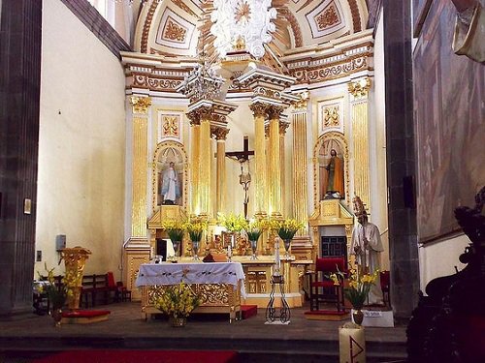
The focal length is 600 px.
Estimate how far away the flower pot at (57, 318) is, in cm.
925.0
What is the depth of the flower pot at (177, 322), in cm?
903.9
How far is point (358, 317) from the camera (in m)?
6.371
